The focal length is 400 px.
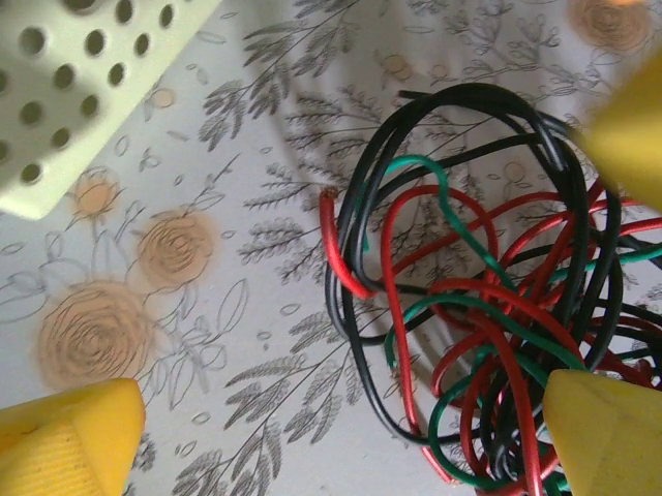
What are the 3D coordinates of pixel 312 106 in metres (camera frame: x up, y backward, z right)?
(0.059, -0.168, -0.009)

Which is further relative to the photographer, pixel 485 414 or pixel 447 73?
pixel 447 73

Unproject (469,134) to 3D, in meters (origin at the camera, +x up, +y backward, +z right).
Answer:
(0.048, -0.169, 0.056)

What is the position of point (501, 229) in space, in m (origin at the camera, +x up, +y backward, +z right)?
(0.007, -0.160, 0.066)

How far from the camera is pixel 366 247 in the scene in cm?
14.8

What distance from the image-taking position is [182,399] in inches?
5.44

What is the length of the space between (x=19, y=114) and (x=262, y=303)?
9.3 centimetres

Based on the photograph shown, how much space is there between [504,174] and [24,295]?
189mm

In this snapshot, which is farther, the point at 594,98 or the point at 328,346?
the point at 594,98

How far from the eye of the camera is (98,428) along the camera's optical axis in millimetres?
79

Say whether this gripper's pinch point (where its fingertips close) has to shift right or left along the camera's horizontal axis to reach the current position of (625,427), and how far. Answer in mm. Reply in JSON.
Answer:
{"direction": "right", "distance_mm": 48}

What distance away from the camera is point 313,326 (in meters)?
0.147

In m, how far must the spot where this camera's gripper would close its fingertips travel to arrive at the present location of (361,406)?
0.052

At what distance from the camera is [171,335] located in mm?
143

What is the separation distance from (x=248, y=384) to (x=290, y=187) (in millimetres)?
75

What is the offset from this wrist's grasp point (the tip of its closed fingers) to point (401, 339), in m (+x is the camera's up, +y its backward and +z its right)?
(0.006, -0.034, 0.019)

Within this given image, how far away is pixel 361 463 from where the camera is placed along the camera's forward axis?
0.448 feet

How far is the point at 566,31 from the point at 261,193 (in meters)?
0.160

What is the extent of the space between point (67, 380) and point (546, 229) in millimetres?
184

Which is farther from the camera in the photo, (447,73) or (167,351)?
(447,73)

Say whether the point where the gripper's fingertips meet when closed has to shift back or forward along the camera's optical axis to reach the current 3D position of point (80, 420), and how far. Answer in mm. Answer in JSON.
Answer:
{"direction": "back", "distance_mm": 20}

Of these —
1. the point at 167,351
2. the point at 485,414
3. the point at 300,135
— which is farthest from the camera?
the point at 300,135

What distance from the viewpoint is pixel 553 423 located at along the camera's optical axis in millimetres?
90

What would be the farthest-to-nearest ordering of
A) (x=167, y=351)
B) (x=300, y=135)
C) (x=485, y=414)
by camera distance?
1. (x=300, y=135)
2. (x=167, y=351)
3. (x=485, y=414)

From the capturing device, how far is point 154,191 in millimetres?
155

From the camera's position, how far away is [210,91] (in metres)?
0.167

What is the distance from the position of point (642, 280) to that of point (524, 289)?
66 millimetres
